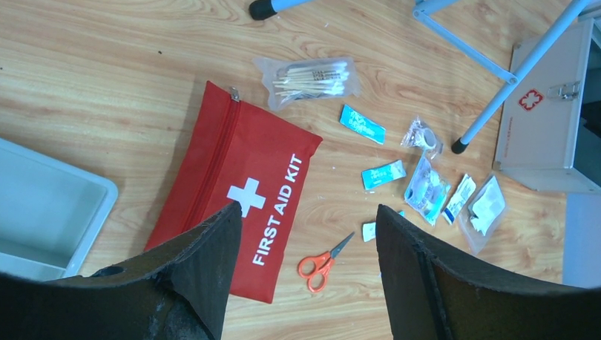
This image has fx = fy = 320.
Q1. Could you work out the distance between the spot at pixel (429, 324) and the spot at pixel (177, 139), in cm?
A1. 28.4 centimeters

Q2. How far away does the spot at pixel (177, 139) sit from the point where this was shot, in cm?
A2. 31.1 centimeters

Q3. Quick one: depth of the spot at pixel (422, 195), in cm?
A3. 45.7 centimeters

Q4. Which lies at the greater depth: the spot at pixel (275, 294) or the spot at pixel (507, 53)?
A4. the spot at pixel (507, 53)

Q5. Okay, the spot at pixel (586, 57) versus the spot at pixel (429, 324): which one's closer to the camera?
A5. the spot at pixel (429, 324)

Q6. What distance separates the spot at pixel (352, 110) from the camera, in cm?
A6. 40.6 centimeters

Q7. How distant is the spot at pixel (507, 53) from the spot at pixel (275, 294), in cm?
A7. 59.2 centimeters

